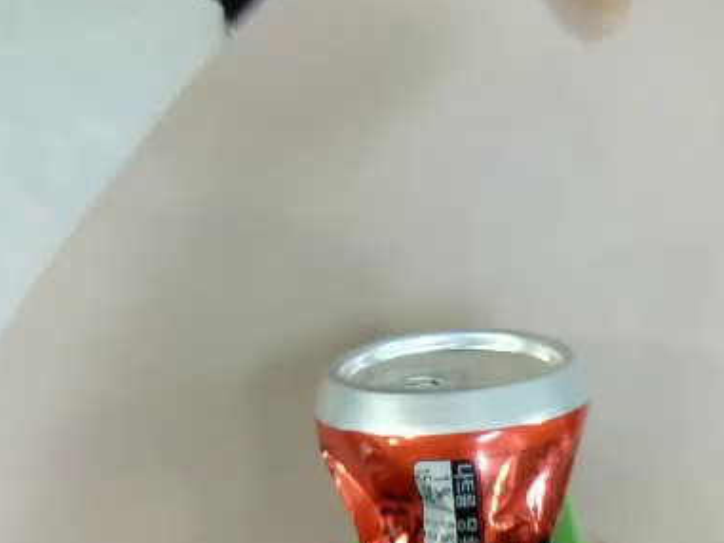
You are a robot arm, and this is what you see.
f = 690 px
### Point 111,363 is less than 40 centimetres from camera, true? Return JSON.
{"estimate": true}

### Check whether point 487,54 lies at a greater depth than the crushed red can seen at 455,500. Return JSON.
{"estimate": true}

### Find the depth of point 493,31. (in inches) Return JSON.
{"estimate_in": 6.5}

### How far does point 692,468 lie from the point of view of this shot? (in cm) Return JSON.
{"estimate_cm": 18.2}

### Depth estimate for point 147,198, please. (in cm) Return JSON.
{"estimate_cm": 16.9}

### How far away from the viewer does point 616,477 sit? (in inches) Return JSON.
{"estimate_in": 7.2}

